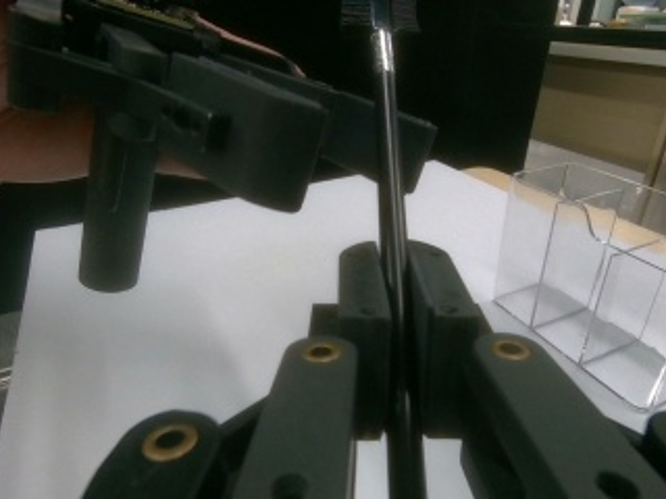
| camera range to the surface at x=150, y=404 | 261 mm |
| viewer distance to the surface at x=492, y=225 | 453 mm |
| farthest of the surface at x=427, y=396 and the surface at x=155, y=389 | The surface at x=155, y=389 |
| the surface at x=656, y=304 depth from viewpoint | 221 mm |
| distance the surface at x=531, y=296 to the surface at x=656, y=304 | 85 mm |
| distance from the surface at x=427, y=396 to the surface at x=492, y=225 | 406 mm |
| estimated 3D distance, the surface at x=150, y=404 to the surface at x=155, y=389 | 11 mm |
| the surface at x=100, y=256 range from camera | 208 mm |
